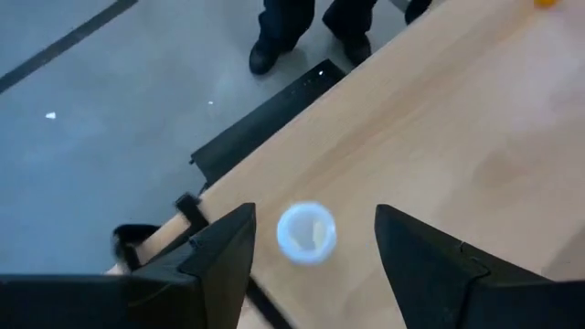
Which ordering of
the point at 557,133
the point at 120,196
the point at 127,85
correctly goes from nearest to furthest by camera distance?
the point at 557,133, the point at 120,196, the point at 127,85

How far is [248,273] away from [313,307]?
0.125m

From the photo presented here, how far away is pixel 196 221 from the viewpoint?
0.602 ft

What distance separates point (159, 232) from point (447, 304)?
0.346m

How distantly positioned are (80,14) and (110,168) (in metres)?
0.798

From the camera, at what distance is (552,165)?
0.219 m

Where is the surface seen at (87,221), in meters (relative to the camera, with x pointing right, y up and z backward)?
(-0.831, -0.219, -1.177)

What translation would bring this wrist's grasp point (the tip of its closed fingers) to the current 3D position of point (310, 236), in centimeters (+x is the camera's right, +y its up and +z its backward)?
(0.1, -2.9, -9.7)

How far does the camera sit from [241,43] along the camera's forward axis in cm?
135.2

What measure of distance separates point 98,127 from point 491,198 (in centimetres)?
145.8

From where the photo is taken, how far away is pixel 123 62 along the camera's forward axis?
1338 mm

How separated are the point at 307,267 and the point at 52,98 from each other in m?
1.585

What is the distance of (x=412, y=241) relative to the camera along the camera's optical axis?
81 mm

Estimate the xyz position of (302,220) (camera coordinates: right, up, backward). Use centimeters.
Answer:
(0.5, -3.8, -20.9)

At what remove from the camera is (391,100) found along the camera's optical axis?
9.19 inches

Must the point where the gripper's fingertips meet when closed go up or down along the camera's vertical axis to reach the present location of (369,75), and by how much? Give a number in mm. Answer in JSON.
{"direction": "up", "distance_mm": 93}

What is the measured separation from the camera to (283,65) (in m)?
1.323

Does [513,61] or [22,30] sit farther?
[22,30]

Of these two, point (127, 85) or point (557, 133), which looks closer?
point (557, 133)

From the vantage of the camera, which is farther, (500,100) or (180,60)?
(180,60)

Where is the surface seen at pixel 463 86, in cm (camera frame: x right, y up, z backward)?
(13.5, 6.4, -23.5)

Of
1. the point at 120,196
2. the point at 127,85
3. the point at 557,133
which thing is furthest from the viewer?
the point at 127,85

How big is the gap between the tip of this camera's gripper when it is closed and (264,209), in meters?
0.108

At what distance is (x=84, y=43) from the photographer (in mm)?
1363

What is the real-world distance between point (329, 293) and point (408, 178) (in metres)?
0.100

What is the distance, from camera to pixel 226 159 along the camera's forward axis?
903 mm

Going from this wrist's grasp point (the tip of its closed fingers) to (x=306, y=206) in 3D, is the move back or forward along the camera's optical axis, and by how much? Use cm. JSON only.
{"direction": "forward", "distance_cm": 10.2}
